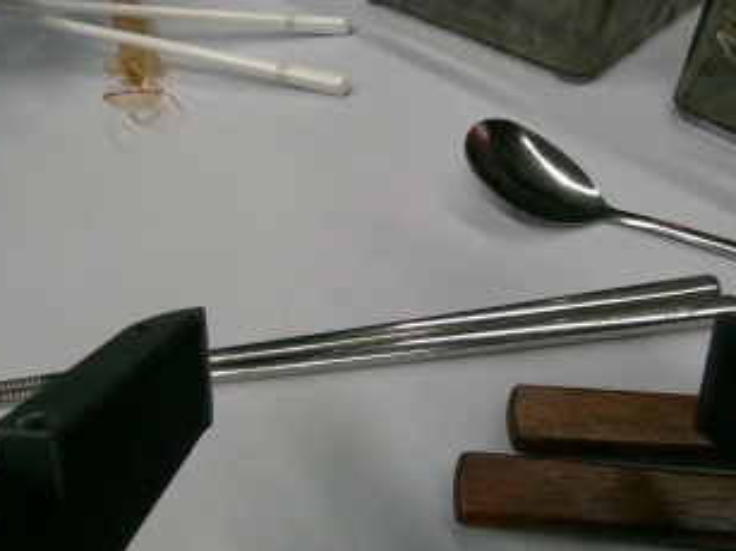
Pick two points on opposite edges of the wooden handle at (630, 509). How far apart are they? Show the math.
Actual size: about 1.4 cm
Opposite edges: (628, 538), (635, 468)
Size in the image = sqrt((635 - 628)^2 + (538 - 468)^2) = 70 px
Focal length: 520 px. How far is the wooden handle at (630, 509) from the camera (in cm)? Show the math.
Distance from the camera = focal length * actual size / size in the image = 520 * 1.4 / 70 = 10.4 cm
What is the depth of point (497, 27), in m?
0.227
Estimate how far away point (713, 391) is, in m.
0.085
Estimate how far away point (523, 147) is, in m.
0.168
